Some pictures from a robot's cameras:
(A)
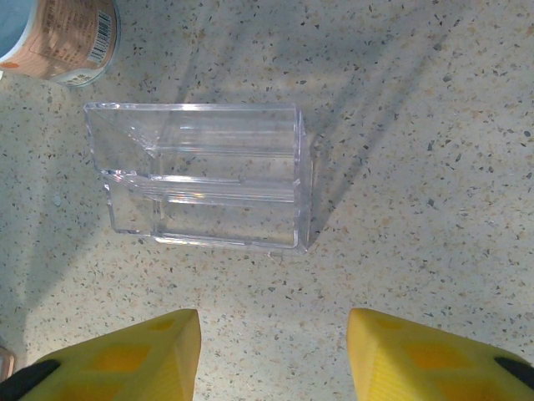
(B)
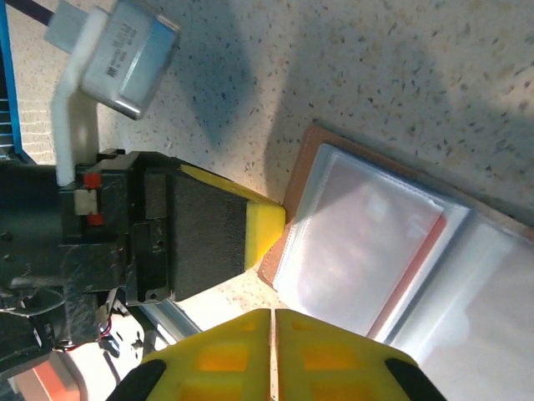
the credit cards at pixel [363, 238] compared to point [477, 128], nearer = point [477, 128]
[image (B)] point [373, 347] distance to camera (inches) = 3
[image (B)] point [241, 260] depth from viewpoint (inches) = 6
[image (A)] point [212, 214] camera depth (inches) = 8
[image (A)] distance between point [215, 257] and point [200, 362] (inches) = 3
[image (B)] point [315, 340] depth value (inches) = 3
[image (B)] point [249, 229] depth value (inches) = 6
